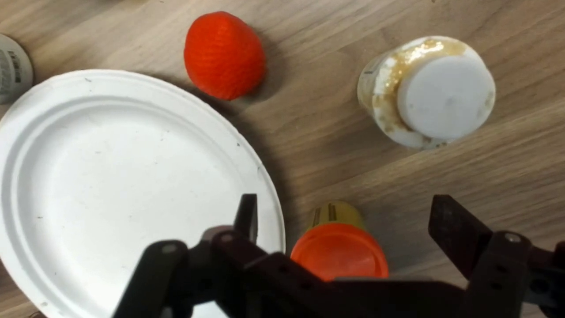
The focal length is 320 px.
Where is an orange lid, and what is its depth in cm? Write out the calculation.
Position in the image: (340, 254)
Endpoints: (291, 254), (381, 248)
Span in the image = √((381 - 291)² + (254 - 248)²) = 90 px
Real span ≈ 4.5 cm
Depth = focal length × real span / span in the image = 320 × 4.5 / 90 = 16.0 cm
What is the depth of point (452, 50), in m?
0.108
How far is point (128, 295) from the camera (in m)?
0.087
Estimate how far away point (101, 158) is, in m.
0.229
